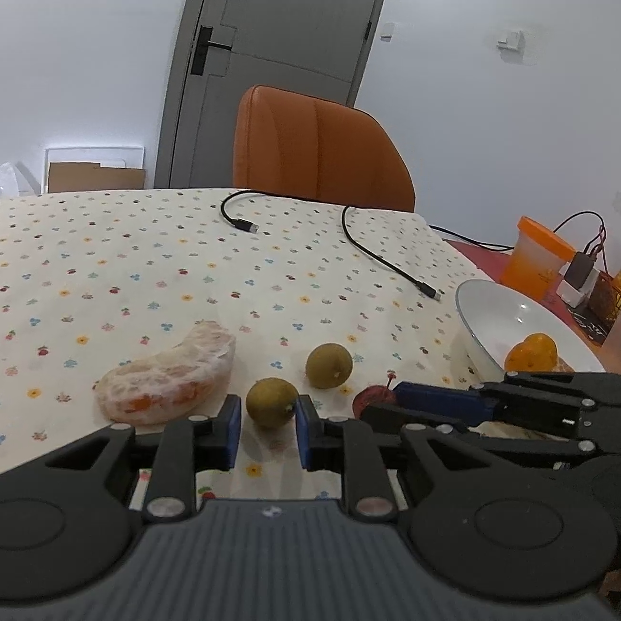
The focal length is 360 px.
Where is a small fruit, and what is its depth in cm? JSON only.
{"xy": [328, 363], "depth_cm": 19.7}
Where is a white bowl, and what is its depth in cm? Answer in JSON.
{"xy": [498, 315], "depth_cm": 30.8}
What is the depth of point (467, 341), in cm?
23.6
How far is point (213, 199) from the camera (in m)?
0.409
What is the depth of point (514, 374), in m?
0.161
